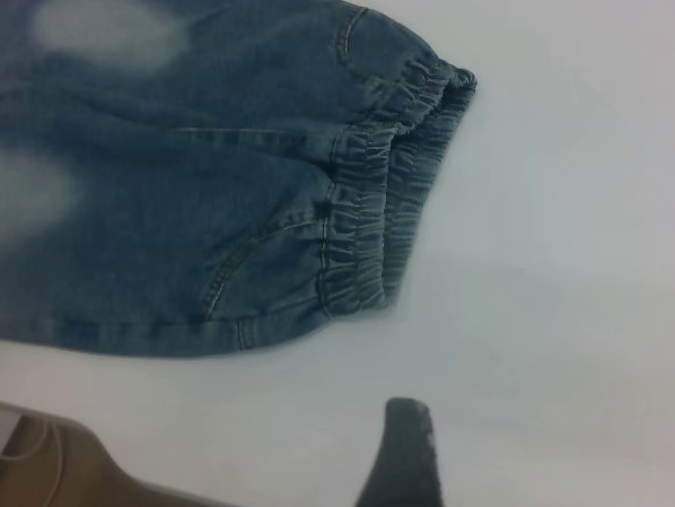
* **point (613,486)-to-point (22,229) depth gap (inches):** 6
* **farther from viewpoint point (224,307) vs point (627,57):** point (627,57)
* **point (642,229) camera distance (inches):** 19
* **point (312,138) depth value (inches):** 21
* **sensor-to-point (66,307) distance (inches):** 20
